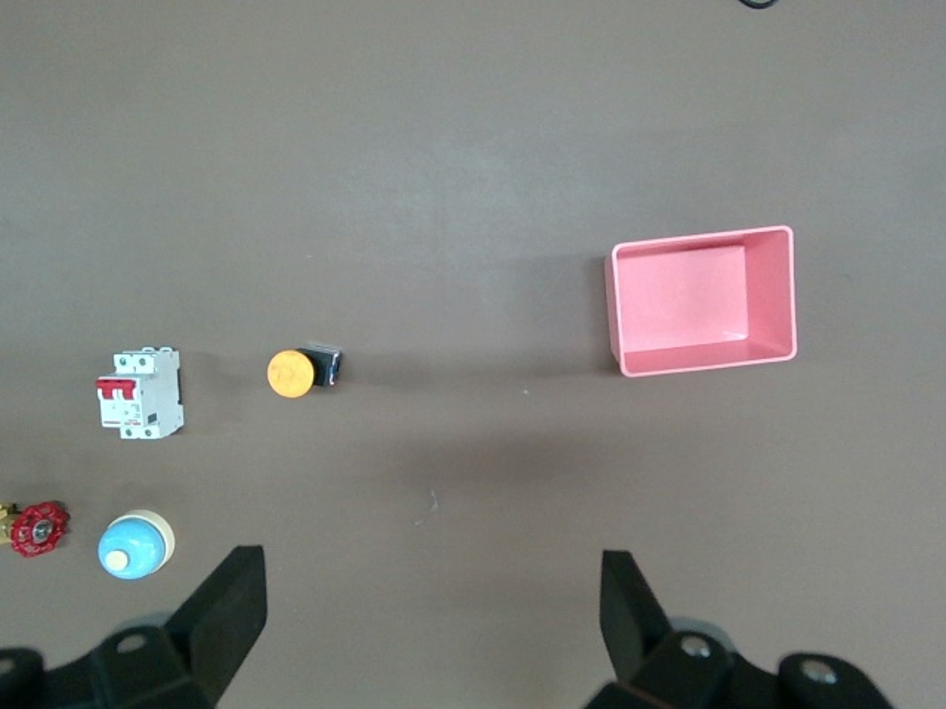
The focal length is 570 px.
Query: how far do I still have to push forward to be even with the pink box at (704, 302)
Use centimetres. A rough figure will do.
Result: About 37 cm.
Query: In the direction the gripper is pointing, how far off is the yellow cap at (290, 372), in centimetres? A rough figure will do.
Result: About 30 cm.
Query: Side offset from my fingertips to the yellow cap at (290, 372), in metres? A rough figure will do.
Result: Left: 0.14 m.
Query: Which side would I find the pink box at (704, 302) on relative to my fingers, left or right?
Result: Right.
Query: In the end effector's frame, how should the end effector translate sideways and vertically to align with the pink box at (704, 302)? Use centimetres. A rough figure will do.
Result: Right: 22 cm, up: 7 cm.
